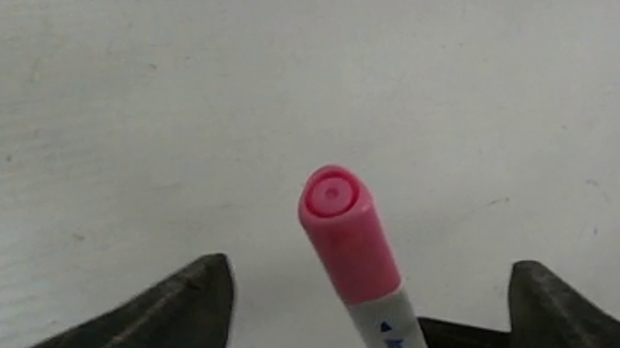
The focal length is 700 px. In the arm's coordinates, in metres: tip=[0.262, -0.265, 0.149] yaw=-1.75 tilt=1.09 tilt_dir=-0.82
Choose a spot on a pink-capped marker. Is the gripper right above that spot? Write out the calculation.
Pink-capped marker: at (337, 204)
Going straight down, the gripper lands at: (89, 218)
Gap right in the picture: about -0.027 m, after correcting for the viewing angle (in raw pixels, the point is right of the landing spot)
Gap up in the picture: about 0.019 m
Picture right, in the arm's axes = (cos(yaw), sin(yaw)) = (cos(-1.75), sin(-1.75)) = (-0.178, -0.984)
Picture up, in the arm's axes = (-sin(yaw), cos(yaw)) = (0.984, -0.178)
Move = gap right * picture right + gap up * picture up = -0.027 * (-0.178, -0.984) + 0.019 * (0.984, -0.178) = (0.024, 0.023) m
Goal = tip + move = (0.262, -0.265) + (0.024, 0.023) = (0.286, -0.242) m
Length of the move = sqrt(0.024^2 + 0.023^2) = 0.033 m
Lined up (within 0.02 m)? 0.033 >= 0.02, so no
